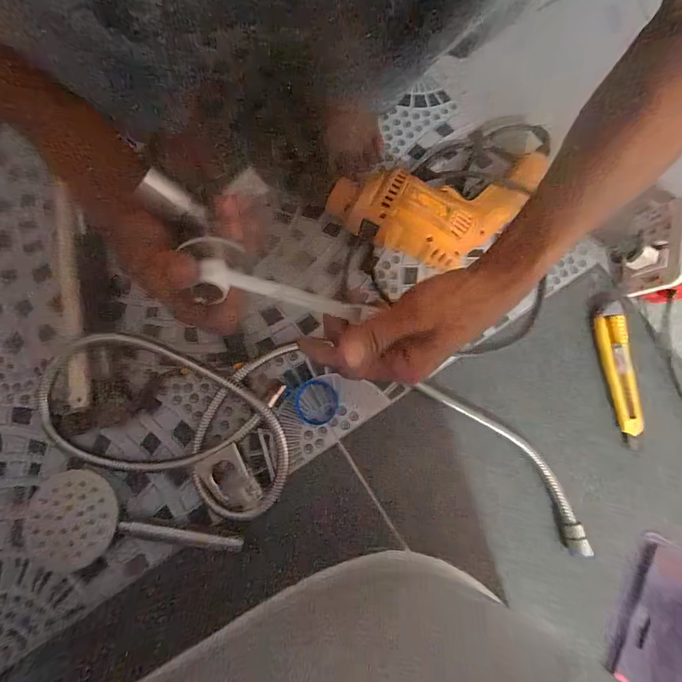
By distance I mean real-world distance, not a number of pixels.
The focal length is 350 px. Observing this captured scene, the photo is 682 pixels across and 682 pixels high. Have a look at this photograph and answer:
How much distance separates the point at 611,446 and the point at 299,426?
1.149 feet

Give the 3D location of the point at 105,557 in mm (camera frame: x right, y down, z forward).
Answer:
(-237, 217, 352)

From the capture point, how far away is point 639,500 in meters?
0.380

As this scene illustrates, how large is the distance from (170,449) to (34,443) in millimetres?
147

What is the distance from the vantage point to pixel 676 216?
39.6 centimetres

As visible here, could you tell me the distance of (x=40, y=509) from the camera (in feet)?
1.158

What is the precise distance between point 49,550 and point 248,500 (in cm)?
20.1

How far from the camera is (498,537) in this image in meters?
0.381

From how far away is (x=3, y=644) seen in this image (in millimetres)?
339

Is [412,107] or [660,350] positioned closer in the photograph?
[660,350]

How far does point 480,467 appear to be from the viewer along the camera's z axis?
1.306 feet

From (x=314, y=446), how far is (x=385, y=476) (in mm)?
86

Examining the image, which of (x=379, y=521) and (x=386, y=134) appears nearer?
(x=379, y=521)

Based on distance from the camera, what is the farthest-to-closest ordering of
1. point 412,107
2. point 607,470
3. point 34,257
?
point 412,107 > point 34,257 > point 607,470

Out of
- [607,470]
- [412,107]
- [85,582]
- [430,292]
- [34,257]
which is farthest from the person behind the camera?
[412,107]

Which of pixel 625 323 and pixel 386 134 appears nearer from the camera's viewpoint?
pixel 625 323

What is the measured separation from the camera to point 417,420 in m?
0.404

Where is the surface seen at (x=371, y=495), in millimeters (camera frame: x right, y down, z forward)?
(33, 169, 383)

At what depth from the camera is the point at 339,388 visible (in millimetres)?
403

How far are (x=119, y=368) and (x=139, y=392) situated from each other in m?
0.036

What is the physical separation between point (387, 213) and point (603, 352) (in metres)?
0.300

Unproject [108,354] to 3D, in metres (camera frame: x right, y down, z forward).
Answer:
(-0.264, 0.015, 0.398)

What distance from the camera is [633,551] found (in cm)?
37.2
